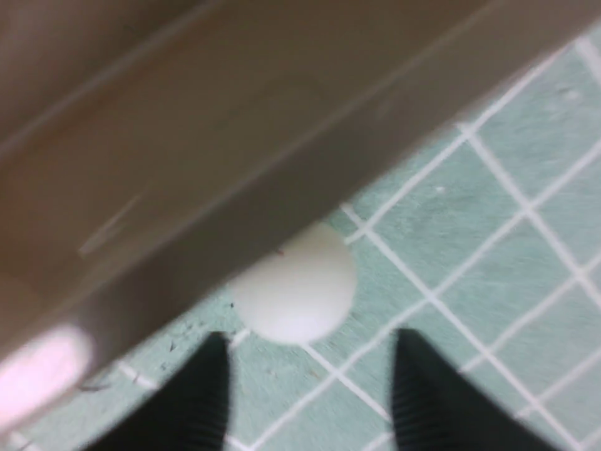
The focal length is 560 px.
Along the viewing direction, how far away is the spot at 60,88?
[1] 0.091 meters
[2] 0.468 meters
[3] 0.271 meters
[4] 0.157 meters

4

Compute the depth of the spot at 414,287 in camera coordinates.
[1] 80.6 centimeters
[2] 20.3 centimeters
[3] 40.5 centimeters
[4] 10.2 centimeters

2

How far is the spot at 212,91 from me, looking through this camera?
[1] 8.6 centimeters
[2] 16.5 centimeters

2

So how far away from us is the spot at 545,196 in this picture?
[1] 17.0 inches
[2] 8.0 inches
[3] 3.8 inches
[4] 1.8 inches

2

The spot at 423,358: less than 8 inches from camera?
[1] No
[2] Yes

2

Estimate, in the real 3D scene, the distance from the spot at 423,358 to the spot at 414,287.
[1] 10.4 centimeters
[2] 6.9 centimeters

1

